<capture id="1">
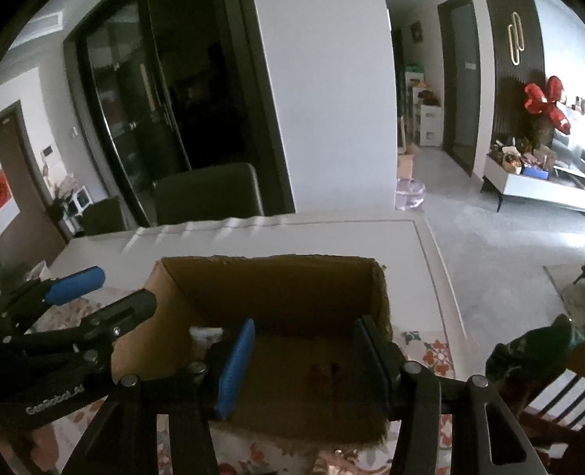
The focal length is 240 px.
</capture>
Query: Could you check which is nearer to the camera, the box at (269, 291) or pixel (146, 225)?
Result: The box at (269, 291).
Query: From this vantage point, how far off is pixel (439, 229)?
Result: About 1.5 m.
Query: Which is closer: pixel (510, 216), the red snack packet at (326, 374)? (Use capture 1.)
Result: The red snack packet at (326, 374).
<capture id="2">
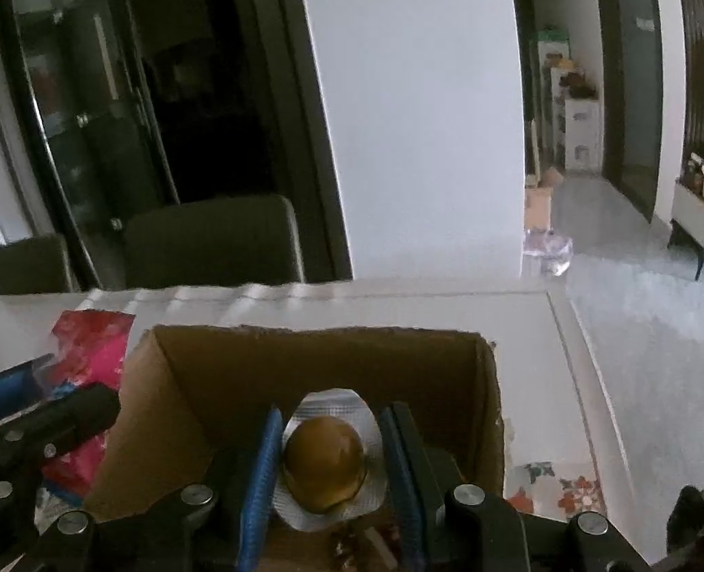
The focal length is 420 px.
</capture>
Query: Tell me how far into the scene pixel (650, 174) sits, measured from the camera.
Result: About 2.1 m.
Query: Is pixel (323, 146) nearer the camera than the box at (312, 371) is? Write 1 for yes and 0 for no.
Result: 0
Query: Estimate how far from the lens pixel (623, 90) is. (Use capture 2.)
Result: About 2.4 m.
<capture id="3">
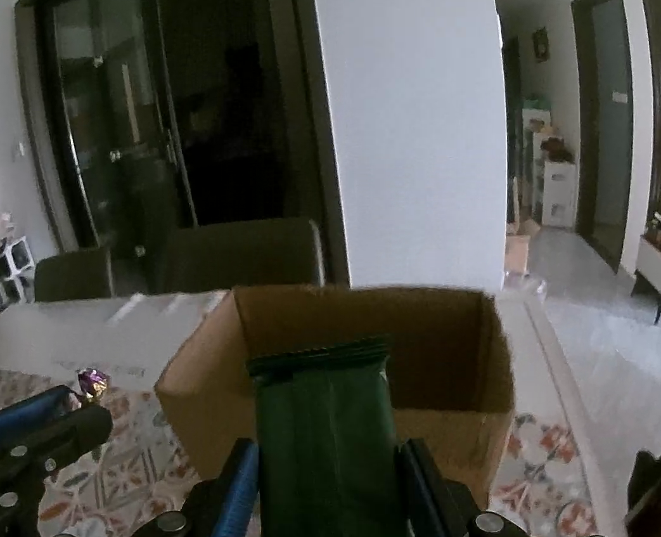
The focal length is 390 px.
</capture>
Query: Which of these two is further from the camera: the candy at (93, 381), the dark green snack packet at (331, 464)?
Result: The candy.
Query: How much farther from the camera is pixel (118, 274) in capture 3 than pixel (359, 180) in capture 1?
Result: 0.6 m.
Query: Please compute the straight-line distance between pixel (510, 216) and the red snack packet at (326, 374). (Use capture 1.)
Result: About 2.2 m.
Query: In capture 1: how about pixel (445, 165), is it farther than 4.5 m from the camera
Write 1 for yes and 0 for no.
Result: 0
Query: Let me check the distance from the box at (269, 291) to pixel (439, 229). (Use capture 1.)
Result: About 1.6 m.
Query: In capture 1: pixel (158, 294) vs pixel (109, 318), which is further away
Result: Pixel (158, 294).
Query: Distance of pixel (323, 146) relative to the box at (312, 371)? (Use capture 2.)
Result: About 1.1 m.
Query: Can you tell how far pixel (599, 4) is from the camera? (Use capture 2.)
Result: About 2.1 m.
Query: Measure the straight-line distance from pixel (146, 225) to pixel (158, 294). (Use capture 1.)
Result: About 2.0 m.
